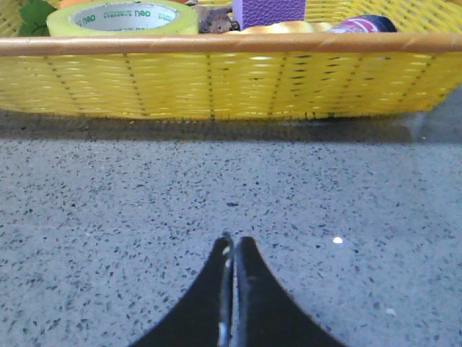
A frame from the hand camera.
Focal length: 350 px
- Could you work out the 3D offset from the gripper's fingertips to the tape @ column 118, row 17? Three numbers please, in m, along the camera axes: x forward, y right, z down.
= 0.189, -0.100, -0.159
